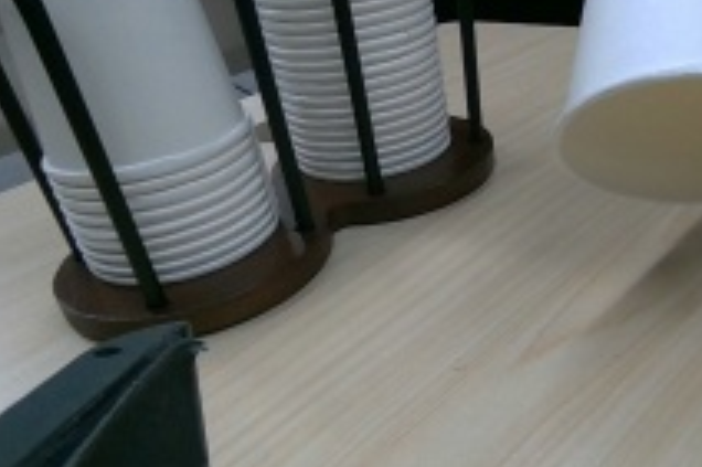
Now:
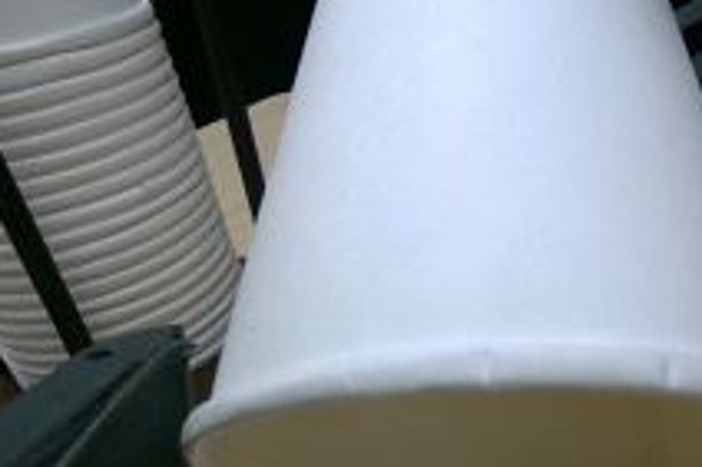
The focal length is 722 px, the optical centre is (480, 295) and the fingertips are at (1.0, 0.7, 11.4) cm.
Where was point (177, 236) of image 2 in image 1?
[420, 72]
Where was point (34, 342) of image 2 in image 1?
[330, 134]
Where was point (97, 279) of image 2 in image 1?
[379, 89]
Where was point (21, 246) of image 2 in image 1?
[350, 55]
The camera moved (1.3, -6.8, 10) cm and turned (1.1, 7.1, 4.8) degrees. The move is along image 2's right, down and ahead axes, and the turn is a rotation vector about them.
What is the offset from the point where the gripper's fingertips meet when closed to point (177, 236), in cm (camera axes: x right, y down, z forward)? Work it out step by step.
In image 1: (420, 72)
Lens distortion: small
Corrected for the turn = (420, 72) rotated by (-1.1, -7.1, -4.8) degrees = (311, 93)
Disparity in y = 93 − 236 = -143 px
Pixels from centre = 93 − 295 = -202 px
Depth = (focal length × move down − pixels from centre × move ahead) / disparity = (722 × (-6.8) − (-202) × 10) / (-143) = (-4909.6 − (-2020)) / (-143) = -2889.6 / (-143) = 20.2 cm
Right of the camera = (x − centre x) × depth / focal length = (177 − 480) × 20.2 / 722 = -8.5 cm
Down from the camera = (y − centre y) × depth / focal length = (236 − 295) × 20.2 / 722 = -1.7 cm
Offset = (right, down, depth) − fingertips = (-8.5, -1.7, 20.2) − (1.0, 0.7, 11.4) = (-9.5, -2.4, 8.8) cm
Between the fingers? no
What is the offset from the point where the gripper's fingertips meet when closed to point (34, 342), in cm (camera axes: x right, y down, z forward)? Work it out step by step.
In image 1: (330, 134)
Lens distortion: small
Corrected for the turn = (330, 134) rotated by (-1.1, -7.1, -4.8) degrees = (222, 160)
Disparity in x = 222 − 34 = 188 px
Pixels from centre = 222 − 480 = -258 px
Depth = (focal length × move right − pixels from centre × move ahead) / disparity = (722 × 1.3 − (-258) × 10) / 188 = (938.6 − (-2580)) / 188 = 3518.6 / 188 = 18.7 cm
Right of the camera = (x − centre x) × depth / focal length = (34 − 480) × 18.7 / 722 = -11.6 cm
Down from the camera = (y − centre y) × depth / focal length = (342 − 295) × 18.7 / 722 = 1.2 cm
Offset = (right, down, depth) − fingertips = (-11.6, 1.2, 18.7) − (1.0, 0.7, 11.4) = (-12.6, 0.5, 7.3) cm
Between the fingers? no
